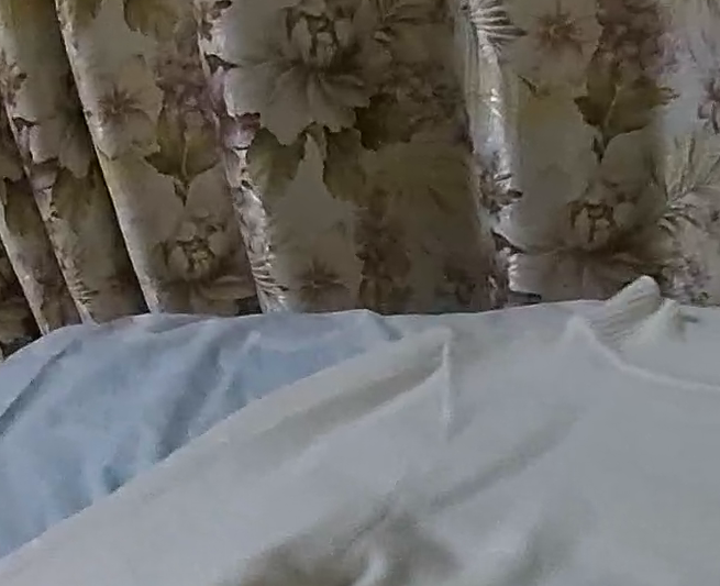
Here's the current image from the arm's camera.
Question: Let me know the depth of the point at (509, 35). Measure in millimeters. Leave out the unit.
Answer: 499

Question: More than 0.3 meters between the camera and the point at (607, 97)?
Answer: yes

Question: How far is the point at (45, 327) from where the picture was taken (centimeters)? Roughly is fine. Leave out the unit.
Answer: 75

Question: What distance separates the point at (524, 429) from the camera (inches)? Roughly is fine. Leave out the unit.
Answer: 11

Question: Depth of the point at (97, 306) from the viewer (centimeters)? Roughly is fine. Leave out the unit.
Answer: 73

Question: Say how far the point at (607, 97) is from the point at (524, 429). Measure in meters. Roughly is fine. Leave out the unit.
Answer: 0.38

